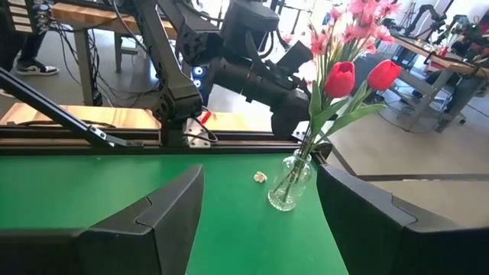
Does the end effector need a leftward or rightward shift to align with the leaf located at (x=347, y=118)? Right
How far forward must the end effector still travel before its fingertips draw level with the leaf located at (x=347, y=118)? 0.226 m
